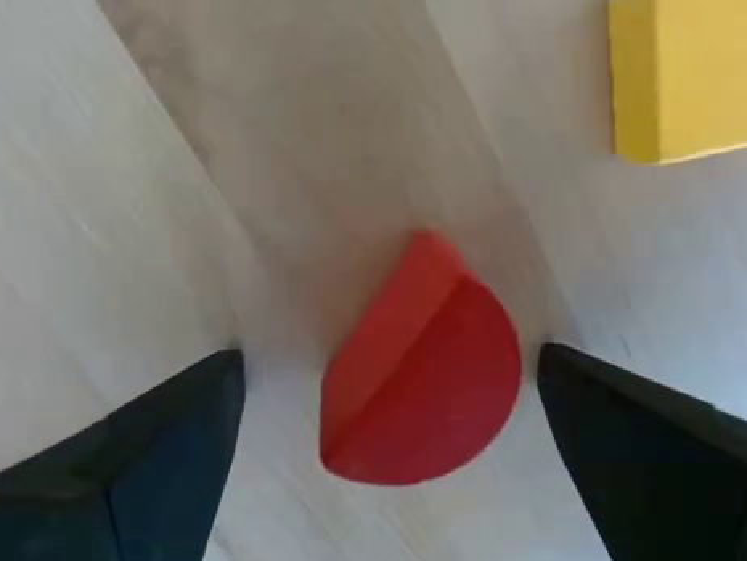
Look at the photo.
Nudge the red half-round block located at (421, 368) a little leftward in the picture: are the yellow block located at (734, 73) and the red half-round block located at (421, 368) then closer together or further apart?
further apart
To centre the yellow block located at (734, 73) in view, should the wrist camera pan left or right?
right
